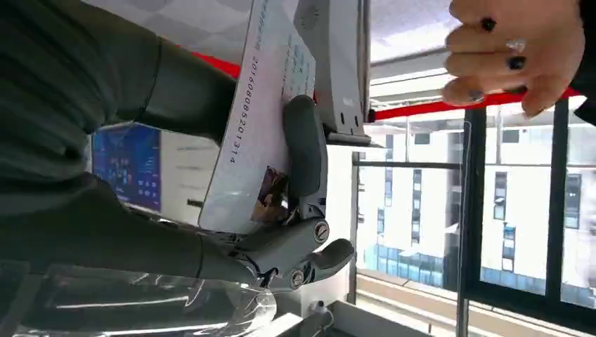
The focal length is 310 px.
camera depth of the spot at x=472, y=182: 3.01 metres
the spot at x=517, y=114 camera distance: 2.84 metres
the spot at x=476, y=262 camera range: 2.97 metres
